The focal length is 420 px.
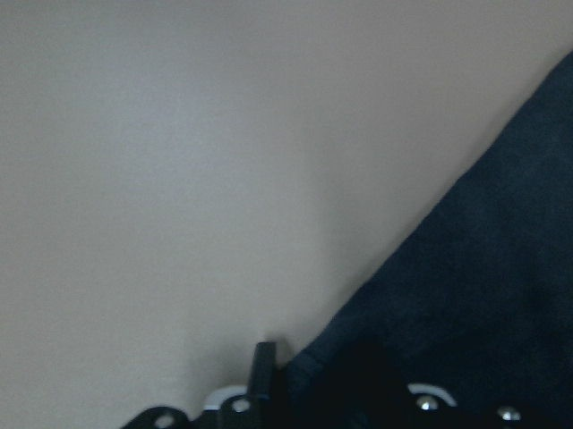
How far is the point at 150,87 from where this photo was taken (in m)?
0.210

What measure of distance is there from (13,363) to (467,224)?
204 millimetres

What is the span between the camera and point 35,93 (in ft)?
0.688

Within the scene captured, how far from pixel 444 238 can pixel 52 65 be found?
0.700ft

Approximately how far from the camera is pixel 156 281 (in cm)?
18.1

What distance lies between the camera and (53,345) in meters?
0.175

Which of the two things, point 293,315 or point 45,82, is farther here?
point 45,82

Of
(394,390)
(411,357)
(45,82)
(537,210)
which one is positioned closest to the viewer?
(394,390)

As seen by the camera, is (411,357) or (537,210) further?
(537,210)

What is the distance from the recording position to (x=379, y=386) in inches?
4.75

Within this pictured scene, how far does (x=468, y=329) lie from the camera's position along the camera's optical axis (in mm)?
171

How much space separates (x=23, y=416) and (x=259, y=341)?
10.1cm

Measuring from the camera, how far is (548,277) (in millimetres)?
179

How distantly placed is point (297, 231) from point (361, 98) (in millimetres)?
76

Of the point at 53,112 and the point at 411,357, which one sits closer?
the point at 411,357

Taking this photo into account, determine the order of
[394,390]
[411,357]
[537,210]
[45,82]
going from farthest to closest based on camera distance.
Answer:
1. [45,82]
2. [537,210]
3. [411,357]
4. [394,390]

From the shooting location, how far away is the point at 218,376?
0.560 ft

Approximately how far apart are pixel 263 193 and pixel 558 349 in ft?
0.457

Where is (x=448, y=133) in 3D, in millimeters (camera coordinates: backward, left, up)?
(-203, -79, 41)

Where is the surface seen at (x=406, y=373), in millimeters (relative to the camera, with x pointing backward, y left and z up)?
(-167, -48, -63)

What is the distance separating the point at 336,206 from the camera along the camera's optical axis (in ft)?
0.626

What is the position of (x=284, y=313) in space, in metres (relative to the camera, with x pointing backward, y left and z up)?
(-0.176, 0.001, -0.041)

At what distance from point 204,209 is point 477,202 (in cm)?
12.4
